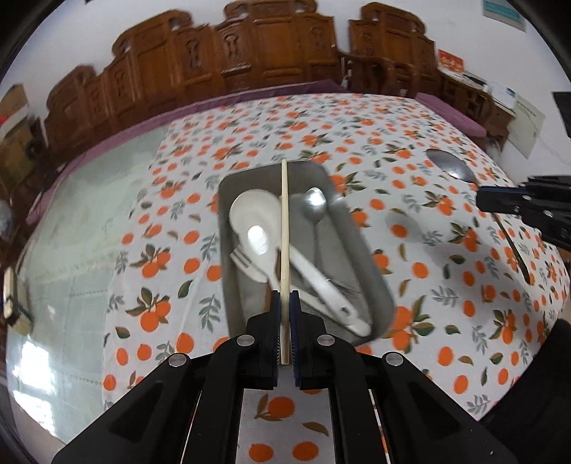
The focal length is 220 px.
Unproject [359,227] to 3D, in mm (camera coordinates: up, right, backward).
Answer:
(19, 89, -254)

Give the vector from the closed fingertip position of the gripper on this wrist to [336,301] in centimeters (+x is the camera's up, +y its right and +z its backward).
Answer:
(-1.4, 4.3, -4.6)

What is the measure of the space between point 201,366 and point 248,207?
0.596 ft

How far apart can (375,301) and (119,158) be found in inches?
26.49

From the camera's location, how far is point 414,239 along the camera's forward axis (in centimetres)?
23.8

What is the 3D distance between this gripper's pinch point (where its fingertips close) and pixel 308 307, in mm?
69

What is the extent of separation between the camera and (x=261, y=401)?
0.152 m

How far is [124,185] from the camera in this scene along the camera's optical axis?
36.3 cm

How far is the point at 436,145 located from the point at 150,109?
1387mm

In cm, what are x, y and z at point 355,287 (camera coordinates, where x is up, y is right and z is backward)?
(-4.4, 7.0, -20.9)

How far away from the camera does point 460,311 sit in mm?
178

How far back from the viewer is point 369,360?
72 millimetres

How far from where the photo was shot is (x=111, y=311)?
20.2 cm

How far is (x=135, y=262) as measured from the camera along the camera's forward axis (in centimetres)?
24.4

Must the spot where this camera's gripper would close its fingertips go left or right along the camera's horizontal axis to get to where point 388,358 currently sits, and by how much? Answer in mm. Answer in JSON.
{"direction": "right", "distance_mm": 38}

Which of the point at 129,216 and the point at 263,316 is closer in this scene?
the point at 263,316

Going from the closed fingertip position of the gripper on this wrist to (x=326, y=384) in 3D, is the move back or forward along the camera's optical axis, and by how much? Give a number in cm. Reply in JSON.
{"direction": "back", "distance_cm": 6.3}

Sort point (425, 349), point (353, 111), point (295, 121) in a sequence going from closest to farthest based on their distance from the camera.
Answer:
point (425, 349) → point (295, 121) → point (353, 111)

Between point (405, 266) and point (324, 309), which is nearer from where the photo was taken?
point (324, 309)

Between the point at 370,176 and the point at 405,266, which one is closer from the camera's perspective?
the point at 405,266

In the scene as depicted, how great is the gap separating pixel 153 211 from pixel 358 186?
1.031 ft

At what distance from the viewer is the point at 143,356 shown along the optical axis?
174 mm

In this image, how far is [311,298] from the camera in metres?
0.193

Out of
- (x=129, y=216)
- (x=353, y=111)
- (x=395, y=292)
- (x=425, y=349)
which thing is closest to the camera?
(x=425, y=349)

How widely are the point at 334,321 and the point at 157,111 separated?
1.387 metres

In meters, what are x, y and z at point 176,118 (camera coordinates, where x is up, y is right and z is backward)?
(0.608, -0.529, -0.852)
